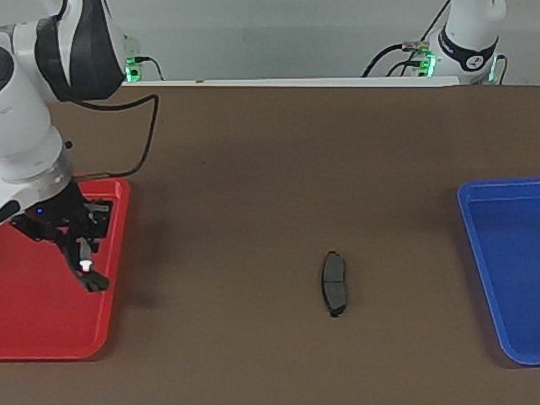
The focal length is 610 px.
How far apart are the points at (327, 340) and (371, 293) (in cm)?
10.9
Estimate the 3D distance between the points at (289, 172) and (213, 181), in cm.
14.0
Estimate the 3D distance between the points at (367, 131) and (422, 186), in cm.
15.6
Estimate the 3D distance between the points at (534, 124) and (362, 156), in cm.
35.1
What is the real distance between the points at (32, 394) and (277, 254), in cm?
42.1
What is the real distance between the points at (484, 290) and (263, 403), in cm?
38.8
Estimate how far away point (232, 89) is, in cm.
123.9
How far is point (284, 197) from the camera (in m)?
1.085
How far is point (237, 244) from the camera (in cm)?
102.1
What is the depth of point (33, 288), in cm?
96.9
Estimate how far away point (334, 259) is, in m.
1.000
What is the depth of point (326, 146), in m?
1.153
